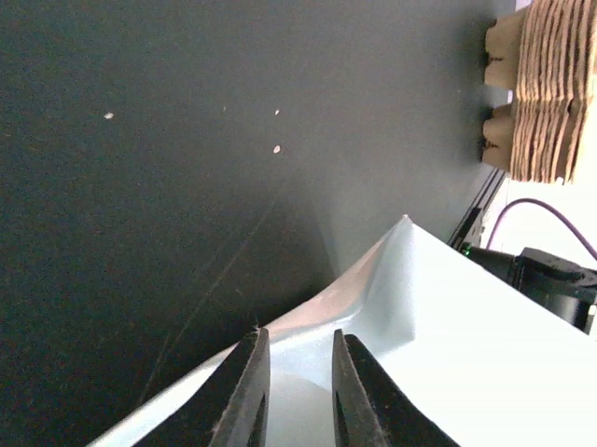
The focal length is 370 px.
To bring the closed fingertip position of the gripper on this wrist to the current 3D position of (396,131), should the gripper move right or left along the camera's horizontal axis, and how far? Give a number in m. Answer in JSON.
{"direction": "right", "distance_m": 0.072}

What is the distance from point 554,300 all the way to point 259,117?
361mm

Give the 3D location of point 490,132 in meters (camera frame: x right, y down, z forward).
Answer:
(0.243, -0.119, 0.464)

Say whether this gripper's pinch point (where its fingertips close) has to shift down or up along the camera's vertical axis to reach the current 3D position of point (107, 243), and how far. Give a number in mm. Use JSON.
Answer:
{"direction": "up", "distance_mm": 27}

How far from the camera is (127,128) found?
0.120m

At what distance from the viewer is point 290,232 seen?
198 millimetres

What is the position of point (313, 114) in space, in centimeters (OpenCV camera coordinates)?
(0.8, -6.0, 19.5)

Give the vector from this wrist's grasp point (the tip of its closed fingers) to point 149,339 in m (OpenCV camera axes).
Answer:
(-0.059, 0.011, 0.046)

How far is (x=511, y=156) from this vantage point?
0.444 metres

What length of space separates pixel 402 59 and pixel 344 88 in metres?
0.079

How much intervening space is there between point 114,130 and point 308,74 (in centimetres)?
10.4

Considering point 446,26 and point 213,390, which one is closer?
point 213,390

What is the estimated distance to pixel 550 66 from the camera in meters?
0.365

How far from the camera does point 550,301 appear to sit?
0.368 m

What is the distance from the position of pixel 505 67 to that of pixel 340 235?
1.046 ft

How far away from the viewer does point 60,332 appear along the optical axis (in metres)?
0.116

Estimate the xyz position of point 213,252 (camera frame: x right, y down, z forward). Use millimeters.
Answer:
(-38, 12, 159)

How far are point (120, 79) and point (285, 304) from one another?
0.138 m

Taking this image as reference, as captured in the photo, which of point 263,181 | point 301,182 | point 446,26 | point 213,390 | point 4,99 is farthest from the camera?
point 446,26

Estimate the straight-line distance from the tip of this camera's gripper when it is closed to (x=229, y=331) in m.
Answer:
0.089

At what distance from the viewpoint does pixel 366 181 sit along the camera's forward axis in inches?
9.96

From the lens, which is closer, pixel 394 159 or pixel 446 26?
pixel 394 159

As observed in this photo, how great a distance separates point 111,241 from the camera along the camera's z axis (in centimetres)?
12.3

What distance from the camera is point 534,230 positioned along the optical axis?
726 mm

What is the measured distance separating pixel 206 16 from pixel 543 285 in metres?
0.395

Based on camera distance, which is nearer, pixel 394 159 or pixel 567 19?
pixel 394 159

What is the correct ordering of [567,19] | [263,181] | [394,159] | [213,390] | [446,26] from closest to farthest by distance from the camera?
[213,390]
[263,181]
[394,159]
[446,26]
[567,19]
